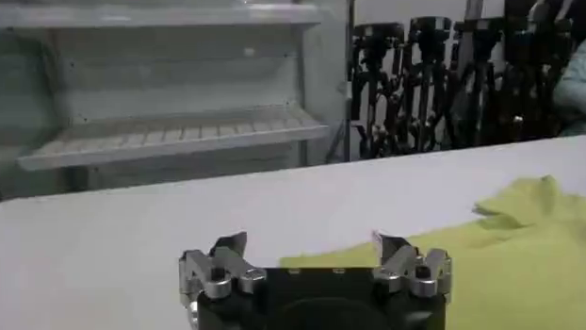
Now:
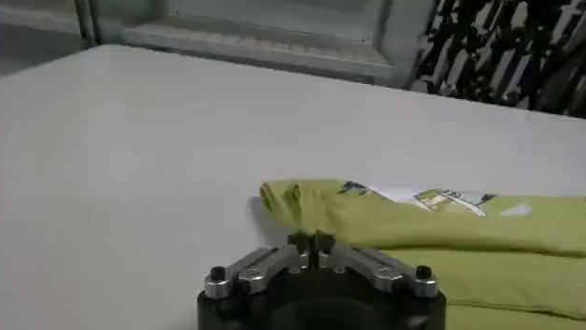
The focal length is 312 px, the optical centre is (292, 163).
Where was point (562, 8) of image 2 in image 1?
[444, 42]
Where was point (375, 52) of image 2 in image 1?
[302, 111]
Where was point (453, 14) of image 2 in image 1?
[362, 64]
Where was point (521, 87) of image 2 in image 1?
[435, 111]
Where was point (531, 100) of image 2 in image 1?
[447, 119]
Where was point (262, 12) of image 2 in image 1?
[179, 99]
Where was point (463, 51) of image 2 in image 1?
[381, 96]
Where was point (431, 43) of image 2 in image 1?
[349, 92]
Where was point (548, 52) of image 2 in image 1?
[446, 77]
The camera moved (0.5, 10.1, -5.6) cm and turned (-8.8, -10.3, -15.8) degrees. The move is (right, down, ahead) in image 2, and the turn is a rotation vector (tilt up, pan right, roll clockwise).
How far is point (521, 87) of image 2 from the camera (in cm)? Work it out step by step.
In image 1: (435, 111)
Lens distortion: small
Without the rotation = (435, 111) rotated by (8.8, 10.3, 15.8) degrees = (533, 108)
Disparity in y = 108 − 87 = 21 px
Pixels from centre = 108 − 163 = -55 px
Depth = (focal length × move down − pixels from centre × move ahead) ÷ disparity = (312 × 10.1 − (-55) × (-5.6)) ÷ 21 = (3151.2 − 308) ÷ 21 = 2843.2 ÷ 21 = 135.4 cm
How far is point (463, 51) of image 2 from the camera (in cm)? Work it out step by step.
In image 1: (381, 96)
Lens distortion: small
Without the rotation = (381, 96) rotated by (8.8, 10.3, 15.8) degrees = (475, 76)
Disparity in y = 76 − 51 = 25 px
Pixels from centre = 76 − 163 = -87 px
Depth = (focal length × move down − pixels from centre × move ahead) ÷ disparity = (312 × 10.1 − (-87) × (-5.6)) ÷ 25 = (3151.2 − 487.2) ÷ 25 = 2664 ÷ 25 = 106.6 cm
